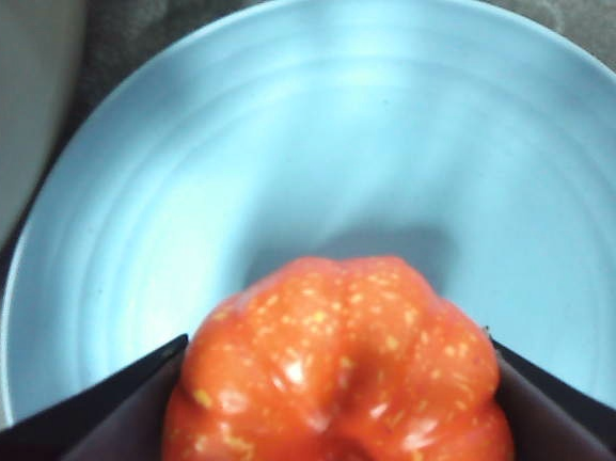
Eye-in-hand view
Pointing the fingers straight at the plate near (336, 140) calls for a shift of 0.1 centimetres right and 5.1 centimetres up.
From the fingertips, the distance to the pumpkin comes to 4.3 centimetres.
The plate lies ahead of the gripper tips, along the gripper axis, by 3.9 centimetres.
